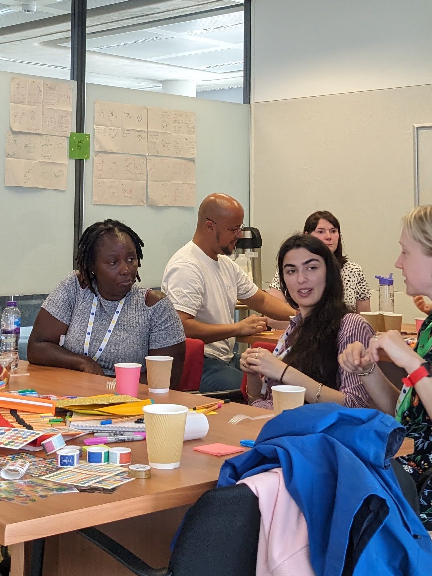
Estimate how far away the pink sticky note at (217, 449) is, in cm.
198.6
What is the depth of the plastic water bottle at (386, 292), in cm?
484.8
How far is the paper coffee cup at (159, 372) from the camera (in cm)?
266.6
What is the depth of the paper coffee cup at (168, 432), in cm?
179.2
